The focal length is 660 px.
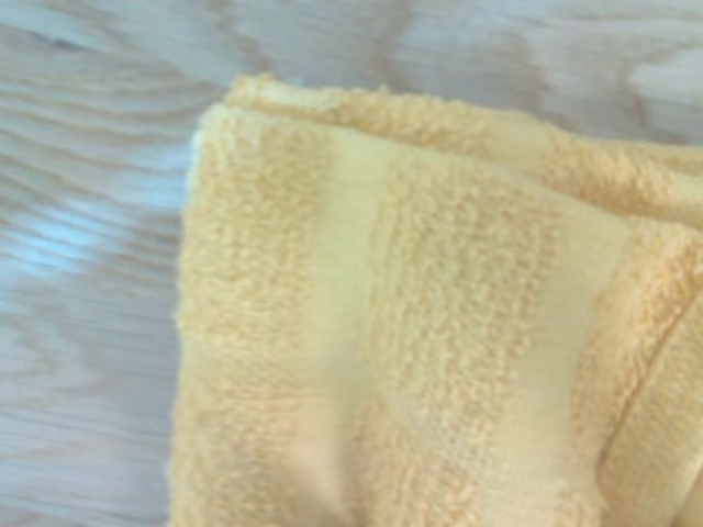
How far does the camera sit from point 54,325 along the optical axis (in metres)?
0.153

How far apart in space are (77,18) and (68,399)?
0.288 feet

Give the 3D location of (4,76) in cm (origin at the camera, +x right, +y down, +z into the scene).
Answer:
(-8.1, -4.4, 15.2)

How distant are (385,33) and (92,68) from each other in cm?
6.8

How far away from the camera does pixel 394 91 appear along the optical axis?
15.6 centimetres

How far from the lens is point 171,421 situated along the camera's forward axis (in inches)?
6.07

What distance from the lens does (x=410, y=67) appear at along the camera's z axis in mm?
157

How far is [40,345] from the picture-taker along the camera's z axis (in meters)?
0.153

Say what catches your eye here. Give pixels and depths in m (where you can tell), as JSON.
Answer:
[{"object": "towel", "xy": [417, 329]}, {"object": "counter", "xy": [87, 220], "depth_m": 0.153}]

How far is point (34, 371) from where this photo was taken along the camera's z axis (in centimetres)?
15.3

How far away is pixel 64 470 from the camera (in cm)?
15.3

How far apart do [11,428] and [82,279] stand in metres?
0.038

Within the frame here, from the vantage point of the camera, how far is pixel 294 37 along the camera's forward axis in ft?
0.509

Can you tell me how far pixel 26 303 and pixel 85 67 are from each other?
5.6 centimetres

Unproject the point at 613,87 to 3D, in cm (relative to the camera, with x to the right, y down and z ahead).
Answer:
(6.1, -4.3, 16.0)
